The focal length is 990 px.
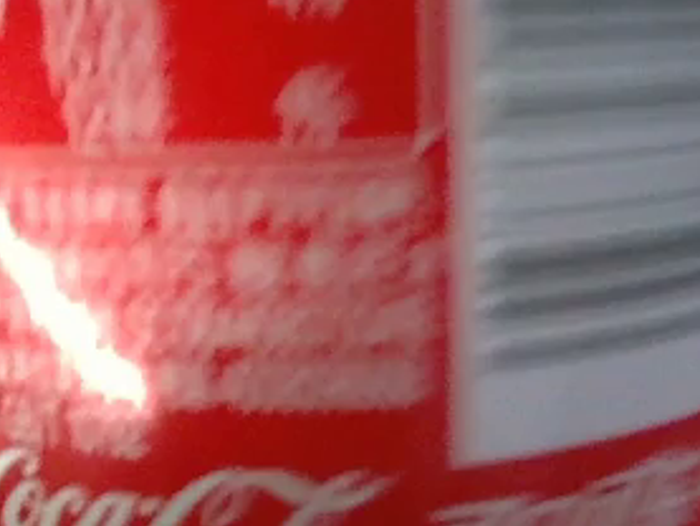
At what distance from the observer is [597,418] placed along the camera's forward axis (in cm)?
6.2

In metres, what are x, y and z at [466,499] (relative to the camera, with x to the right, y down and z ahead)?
(0.007, 0.014, 0.059)

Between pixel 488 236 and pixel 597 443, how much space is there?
0.051ft

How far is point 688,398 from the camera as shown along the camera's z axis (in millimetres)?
65

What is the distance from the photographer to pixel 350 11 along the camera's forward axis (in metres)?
0.05

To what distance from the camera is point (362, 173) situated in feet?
0.18

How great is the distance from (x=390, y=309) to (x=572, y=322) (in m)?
0.01

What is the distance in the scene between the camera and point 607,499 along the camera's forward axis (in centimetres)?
6.4

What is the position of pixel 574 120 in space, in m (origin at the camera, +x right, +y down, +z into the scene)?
(0.013, -0.008, 0.058)

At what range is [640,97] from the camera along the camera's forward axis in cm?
5.9

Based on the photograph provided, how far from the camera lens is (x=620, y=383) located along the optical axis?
6.2 cm

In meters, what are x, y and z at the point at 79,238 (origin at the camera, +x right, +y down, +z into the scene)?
(-0.016, -0.001, 0.056)

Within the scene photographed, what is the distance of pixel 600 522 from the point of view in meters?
0.06

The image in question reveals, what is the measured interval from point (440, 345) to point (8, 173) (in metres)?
0.03

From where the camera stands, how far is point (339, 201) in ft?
0.18

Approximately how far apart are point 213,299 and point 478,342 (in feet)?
0.05
